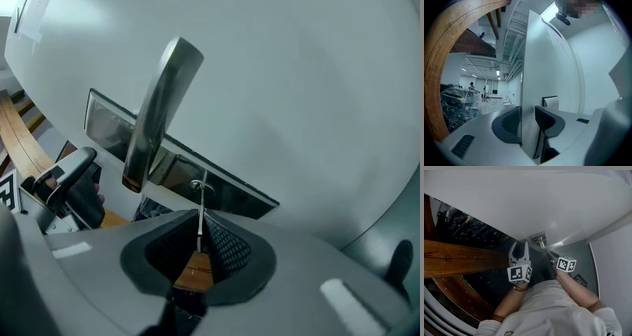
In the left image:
Which is nearer to us in this shot, the lever handle at pixel (160, 111) or the small round keyhole at pixel (201, 186)?
A) the lever handle
B) the small round keyhole
A)
From this vantage point, how far off is the lock plate at pixel (190, 164)?
A) 333 mm
B) 98 mm
C) 147 mm
D) 222 mm
C)
Given point (146, 223) and point (306, 224), return the one farther from the camera.
A) point (146, 223)
B) point (306, 224)
B)
Guess how far point (298, 200) is from the lens.
A) 333 mm
B) 188 mm
C) 588 mm
D) 1038 mm
B)
How much distance separates the camera from point (312, 177)?
A) 40 mm
B) 158 mm
C) 20 mm
D) 80 mm
B)
Depth ordering question: point (161, 97) in front of point (242, 227) relative to the camera?
A) No
B) Yes
B)
